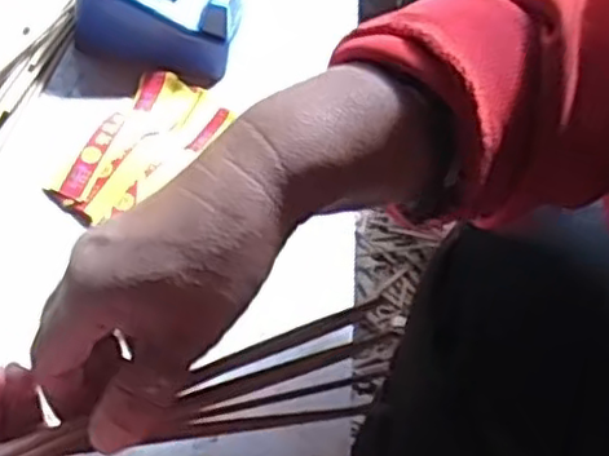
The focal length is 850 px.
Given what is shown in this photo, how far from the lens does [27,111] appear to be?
47.1cm

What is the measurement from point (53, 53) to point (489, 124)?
301 mm

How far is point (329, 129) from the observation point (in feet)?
0.992

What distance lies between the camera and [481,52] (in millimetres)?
313

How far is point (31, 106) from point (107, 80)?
0.056 meters

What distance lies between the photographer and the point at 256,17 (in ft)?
4.458

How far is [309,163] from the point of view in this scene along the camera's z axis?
29.7 cm

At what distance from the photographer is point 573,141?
0.328 meters

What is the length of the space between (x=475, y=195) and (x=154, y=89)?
0.794 feet

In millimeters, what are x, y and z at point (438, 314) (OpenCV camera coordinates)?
(78, 51, 535)

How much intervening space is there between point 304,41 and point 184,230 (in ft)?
3.784

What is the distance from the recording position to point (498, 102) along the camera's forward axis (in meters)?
0.308

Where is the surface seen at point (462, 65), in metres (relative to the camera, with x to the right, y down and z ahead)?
(0.052, -0.056, 0.305)

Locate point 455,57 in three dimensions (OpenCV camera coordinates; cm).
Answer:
(5.0, -5.9, 30.5)

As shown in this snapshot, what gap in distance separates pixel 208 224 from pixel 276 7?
1121 millimetres

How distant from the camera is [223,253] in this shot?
289 millimetres

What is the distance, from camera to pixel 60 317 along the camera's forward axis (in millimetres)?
295
